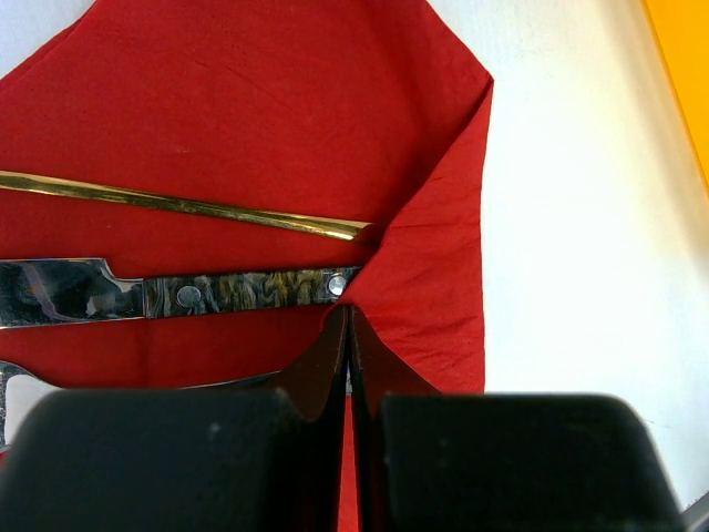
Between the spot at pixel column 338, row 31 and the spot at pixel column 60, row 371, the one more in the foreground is the spot at pixel column 60, row 371.
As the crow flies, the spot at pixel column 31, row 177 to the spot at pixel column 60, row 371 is 5.2 centimeters.
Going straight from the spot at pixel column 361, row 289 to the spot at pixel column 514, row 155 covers 9.2 centimeters.
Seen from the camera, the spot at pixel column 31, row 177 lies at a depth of 11.2 centimeters.
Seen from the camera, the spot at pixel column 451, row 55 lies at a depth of 15.6 centimeters.
